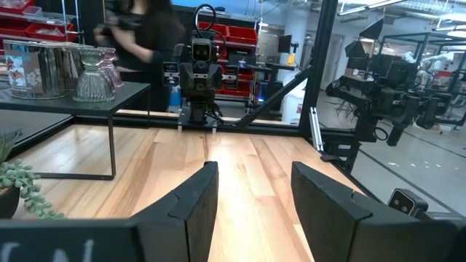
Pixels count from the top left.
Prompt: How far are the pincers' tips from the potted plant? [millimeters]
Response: 352

